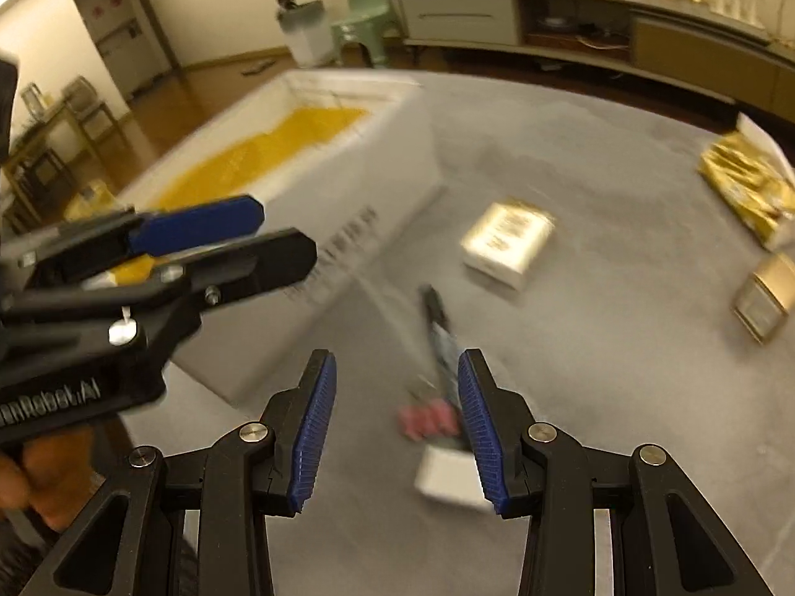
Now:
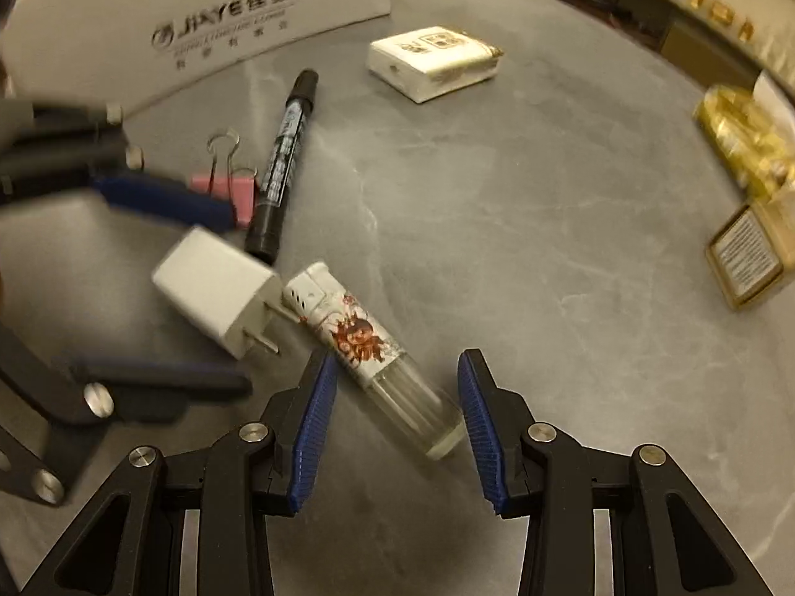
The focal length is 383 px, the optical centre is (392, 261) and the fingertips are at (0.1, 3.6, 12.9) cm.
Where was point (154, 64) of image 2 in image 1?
[291, 310]
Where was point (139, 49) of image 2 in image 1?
[276, 304]
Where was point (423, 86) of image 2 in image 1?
[516, 277]
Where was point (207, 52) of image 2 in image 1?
[327, 283]
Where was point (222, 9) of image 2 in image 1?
[330, 248]
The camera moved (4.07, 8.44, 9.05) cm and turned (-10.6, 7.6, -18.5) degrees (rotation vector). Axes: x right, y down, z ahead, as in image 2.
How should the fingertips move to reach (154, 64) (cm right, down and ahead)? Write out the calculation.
Match in image 1: (291, 310)
Lens distortion: too large to triangulate
Estimated depth ≈ 19.5 cm
Right of the camera ≈ -16.0 cm
Down from the camera ≈ -13.2 cm
From the fingertips = (right, down, depth) − fingertips = (-16.0, -13.2, 19.5) − (0.1, 3.6, 12.9) = (-16.1, -16.8, 6.6) cm
Is that point where the fingertips would close? no
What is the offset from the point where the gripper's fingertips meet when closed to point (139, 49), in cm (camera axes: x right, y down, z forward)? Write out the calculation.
Match in image 1: (276, 304)
Lens distortion: too large to triangulate
Estimated depth ≈ 17.8 cm
Right of the camera ≈ -16.3 cm
Down from the camera ≈ -13.7 cm
From the fingertips = (right, down, depth) − fingertips = (-16.3, -13.7, 17.8) − (0.1, 3.6, 12.9) = (-16.4, -17.3, 4.9) cm
Is that point where the fingertips would close? no
